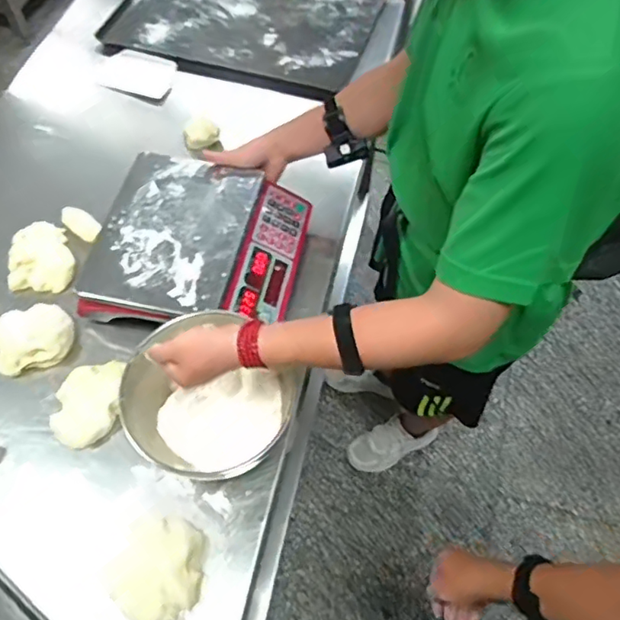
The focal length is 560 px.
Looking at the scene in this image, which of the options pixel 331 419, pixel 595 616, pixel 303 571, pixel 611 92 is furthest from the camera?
pixel 331 419

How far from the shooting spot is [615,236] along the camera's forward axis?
2.508 ft

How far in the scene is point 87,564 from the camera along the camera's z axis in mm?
715

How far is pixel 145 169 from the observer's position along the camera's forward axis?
91.3 cm

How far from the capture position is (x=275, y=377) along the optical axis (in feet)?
2.615

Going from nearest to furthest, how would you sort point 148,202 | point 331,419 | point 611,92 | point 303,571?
point 611,92
point 148,202
point 303,571
point 331,419

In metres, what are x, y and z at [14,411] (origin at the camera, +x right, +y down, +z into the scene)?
(-0.441, 0.151, 0.812)

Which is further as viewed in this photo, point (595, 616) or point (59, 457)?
point (59, 457)

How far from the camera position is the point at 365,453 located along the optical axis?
1500mm

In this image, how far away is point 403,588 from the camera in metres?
1.376

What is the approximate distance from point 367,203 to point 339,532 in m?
0.894

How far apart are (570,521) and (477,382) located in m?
0.770

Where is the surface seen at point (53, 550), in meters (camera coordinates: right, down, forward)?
(-0.345, 0.322, 0.729)

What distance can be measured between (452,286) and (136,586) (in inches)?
20.79

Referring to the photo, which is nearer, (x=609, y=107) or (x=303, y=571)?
(x=609, y=107)

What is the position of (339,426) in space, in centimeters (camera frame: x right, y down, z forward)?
(8.0, 32.8, 156.5)

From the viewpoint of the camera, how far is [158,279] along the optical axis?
0.819 metres

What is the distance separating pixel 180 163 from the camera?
0.916 meters

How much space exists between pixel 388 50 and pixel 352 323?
0.856 m

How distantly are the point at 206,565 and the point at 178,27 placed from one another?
111.6 centimetres

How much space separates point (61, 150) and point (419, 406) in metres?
0.878

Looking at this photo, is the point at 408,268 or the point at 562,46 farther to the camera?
the point at 408,268

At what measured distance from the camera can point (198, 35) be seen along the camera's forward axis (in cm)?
123.8
